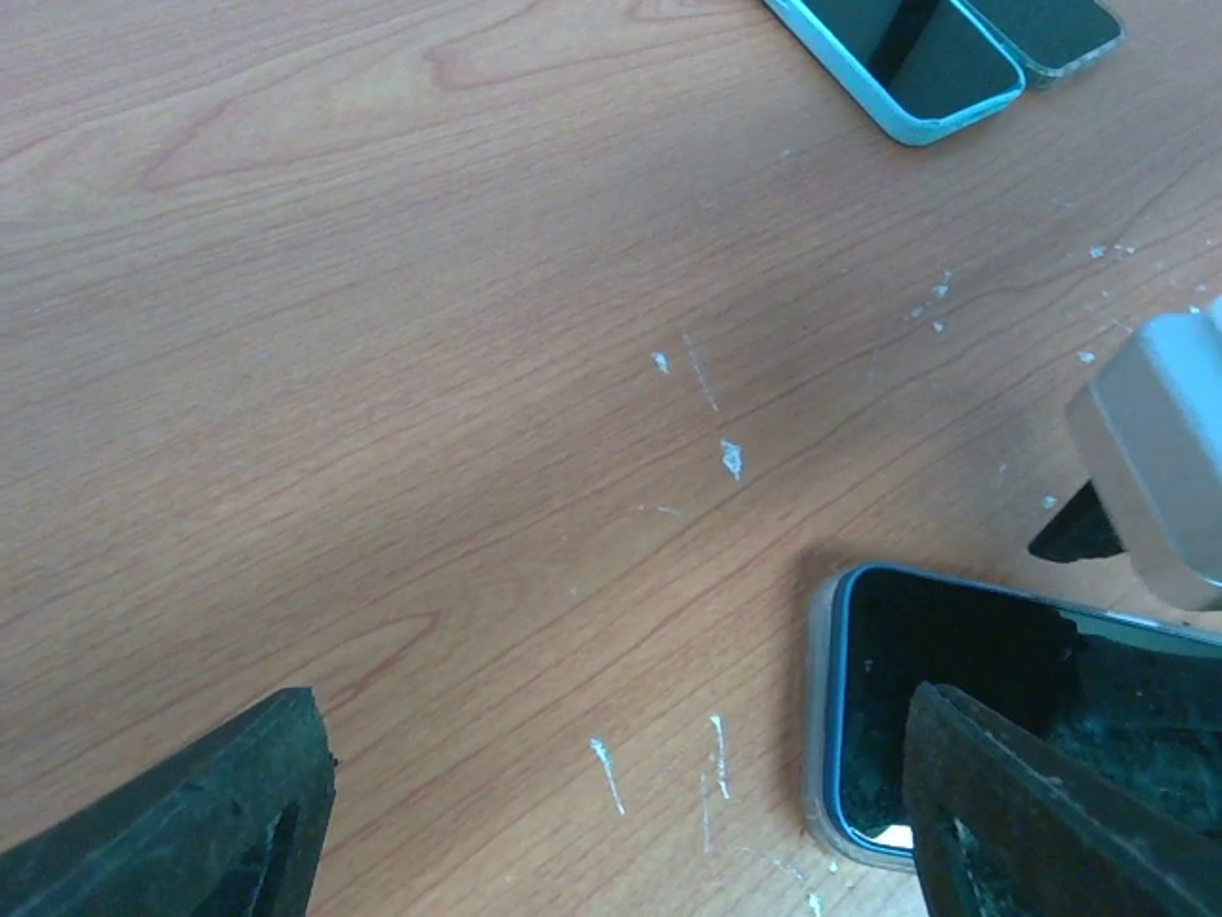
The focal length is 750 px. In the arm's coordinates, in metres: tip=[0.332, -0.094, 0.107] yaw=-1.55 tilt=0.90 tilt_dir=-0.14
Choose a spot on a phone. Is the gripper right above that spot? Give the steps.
Phone: pixel (1093, 679)
Where the gripper would land: (538, 777)
Error right in the image ≈ 0.151 m
Error up in the image ≈ 0.025 m
Image right, in the arm's axes = (cos(yaw), sin(yaw)) = (cos(-1.55), sin(-1.55)) = (0.021, -1.000)
Image up, in the arm's axes = (-sin(yaw), cos(yaw)) = (1.000, 0.021)
Move = error right · image right + error up · image up = 0.151 · (0.021, -1.000) + 0.025 · (1.000, 0.021) = (0.028, -0.150) m
Target = tip + move = (0.332, -0.094) + (0.028, -0.150) = (0.360, -0.244) m
Length of the move = √(0.028² + (-0.150)²) = 0.153 m
Lined up (within 0.02 m)? 0.153 ≥ 0.02, so no
